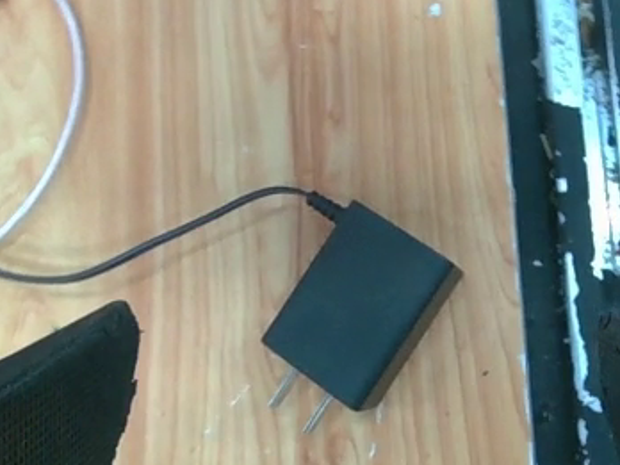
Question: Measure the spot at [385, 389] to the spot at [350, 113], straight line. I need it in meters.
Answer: 0.088

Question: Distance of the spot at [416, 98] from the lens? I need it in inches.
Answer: 9.5

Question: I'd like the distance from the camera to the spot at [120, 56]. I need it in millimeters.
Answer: 279

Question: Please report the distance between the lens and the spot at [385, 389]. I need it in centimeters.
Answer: 22.0

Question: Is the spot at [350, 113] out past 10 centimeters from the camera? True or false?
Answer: true

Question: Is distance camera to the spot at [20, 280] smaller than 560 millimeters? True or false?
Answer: true

